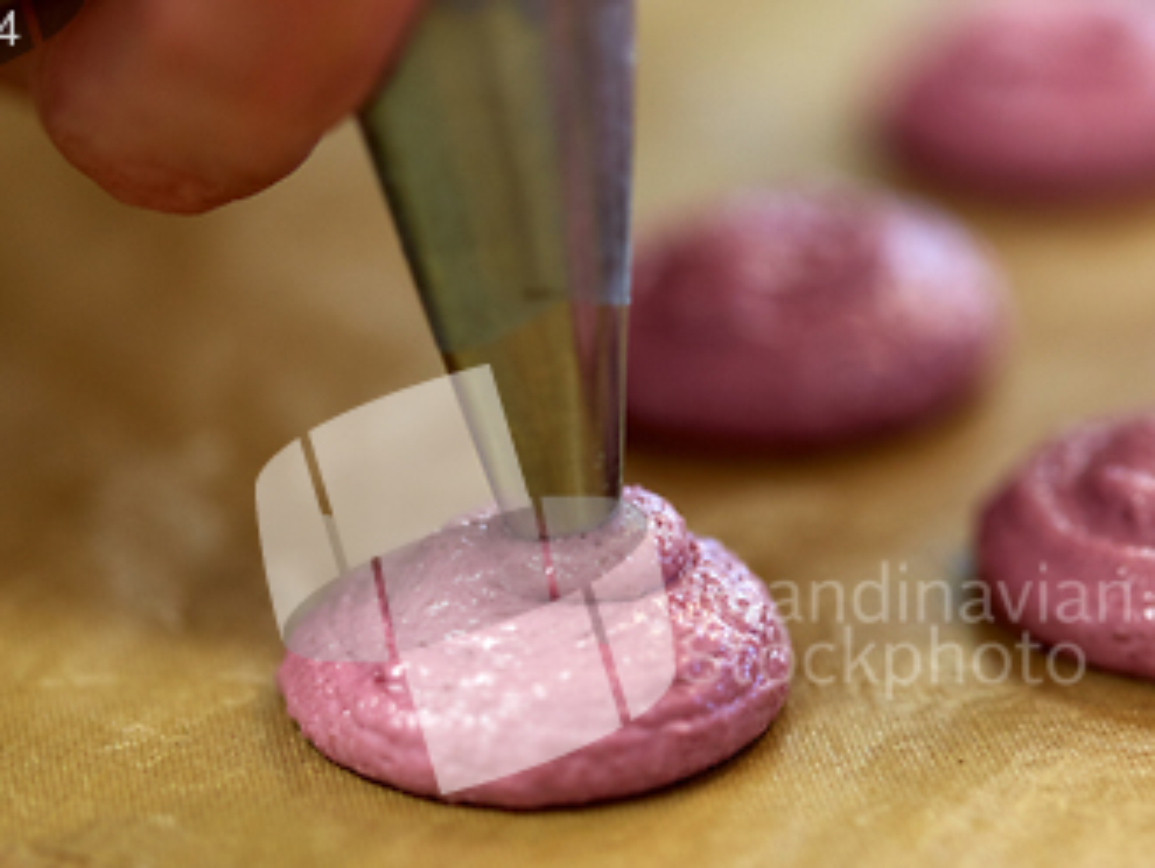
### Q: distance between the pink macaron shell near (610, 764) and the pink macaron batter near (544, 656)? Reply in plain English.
The Euclidean distance from the pink macaron shell near (610, 764) to the pink macaron batter near (544, 656) measures 1.0 cm.

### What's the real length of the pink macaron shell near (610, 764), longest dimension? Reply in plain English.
Measured end to end, the pink macaron shell near (610, 764) is approximately 3.8 cm.

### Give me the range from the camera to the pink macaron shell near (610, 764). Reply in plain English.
The pink macaron shell near (610, 764) has a depth from the camera of 21.8 cm.

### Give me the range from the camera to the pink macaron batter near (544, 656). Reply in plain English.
The pink macaron batter near (544, 656) has a depth from the camera of 22.0 cm.

